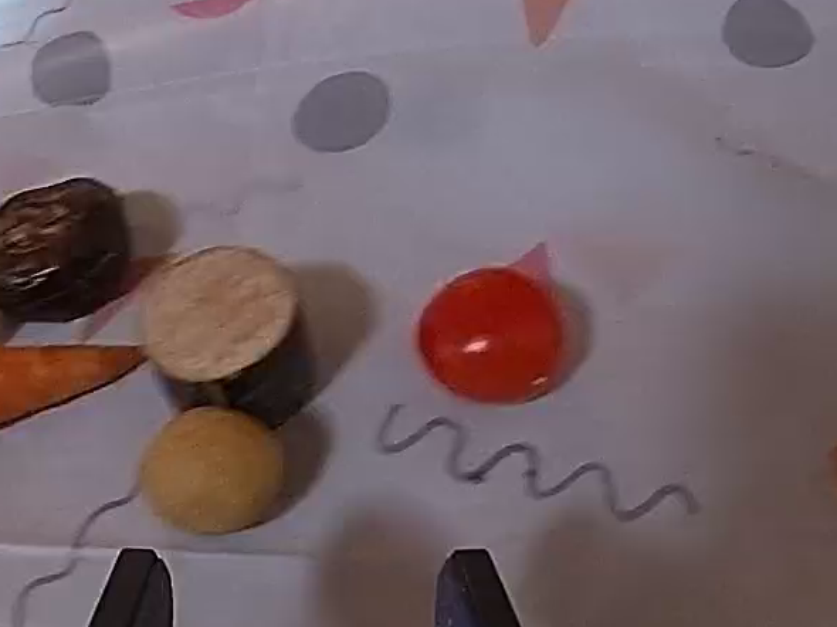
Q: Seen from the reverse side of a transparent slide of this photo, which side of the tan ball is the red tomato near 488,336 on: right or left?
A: left
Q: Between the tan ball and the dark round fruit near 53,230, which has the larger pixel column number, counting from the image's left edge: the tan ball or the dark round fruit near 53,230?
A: the tan ball
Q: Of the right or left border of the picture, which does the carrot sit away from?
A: right
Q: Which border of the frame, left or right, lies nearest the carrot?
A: left
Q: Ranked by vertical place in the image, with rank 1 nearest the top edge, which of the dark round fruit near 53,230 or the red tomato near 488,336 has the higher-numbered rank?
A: the red tomato
